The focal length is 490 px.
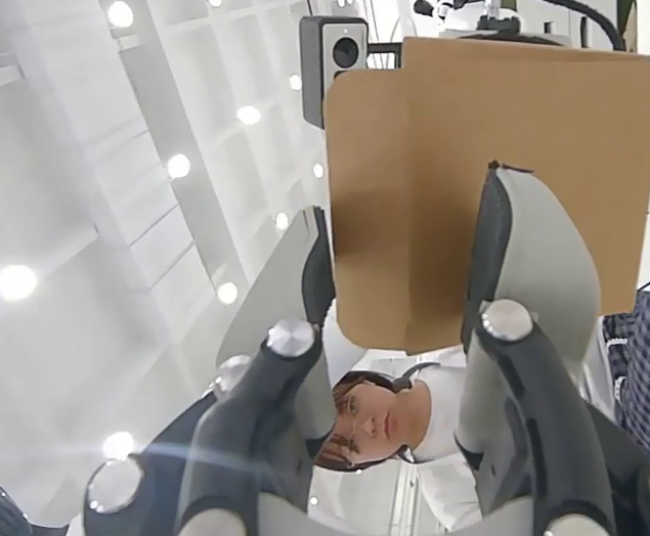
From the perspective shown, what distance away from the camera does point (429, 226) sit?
126 mm

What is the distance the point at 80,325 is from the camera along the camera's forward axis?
13.201 ft

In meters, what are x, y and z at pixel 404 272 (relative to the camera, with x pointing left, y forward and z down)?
(-0.021, 0.130, 0.001)

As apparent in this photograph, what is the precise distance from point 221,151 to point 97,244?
4.687 ft

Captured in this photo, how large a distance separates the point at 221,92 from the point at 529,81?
209.84 inches

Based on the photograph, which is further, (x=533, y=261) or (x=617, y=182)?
(x=617, y=182)

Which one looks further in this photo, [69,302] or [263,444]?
[69,302]

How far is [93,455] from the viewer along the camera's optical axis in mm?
3943

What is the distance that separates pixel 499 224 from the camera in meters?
0.098

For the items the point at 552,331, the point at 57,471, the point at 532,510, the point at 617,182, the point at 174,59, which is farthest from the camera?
the point at 174,59

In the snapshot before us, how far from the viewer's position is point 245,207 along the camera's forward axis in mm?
5232

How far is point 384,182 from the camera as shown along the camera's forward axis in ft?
0.399

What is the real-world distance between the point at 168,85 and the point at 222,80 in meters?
0.731

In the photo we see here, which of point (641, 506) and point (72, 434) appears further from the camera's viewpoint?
point (72, 434)

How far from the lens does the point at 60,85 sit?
380.1 cm

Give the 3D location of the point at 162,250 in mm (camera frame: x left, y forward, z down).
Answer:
(1376, 4493, -183)

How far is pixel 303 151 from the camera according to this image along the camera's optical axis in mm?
6270

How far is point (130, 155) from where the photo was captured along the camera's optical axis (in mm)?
4288

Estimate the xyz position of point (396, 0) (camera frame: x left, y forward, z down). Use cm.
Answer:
(-83.7, 570.3, -336.4)

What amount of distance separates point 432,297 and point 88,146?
14.191 feet

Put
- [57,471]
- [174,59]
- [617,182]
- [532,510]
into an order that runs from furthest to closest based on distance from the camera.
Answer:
[174,59], [57,471], [617,182], [532,510]

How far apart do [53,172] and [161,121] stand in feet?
3.506
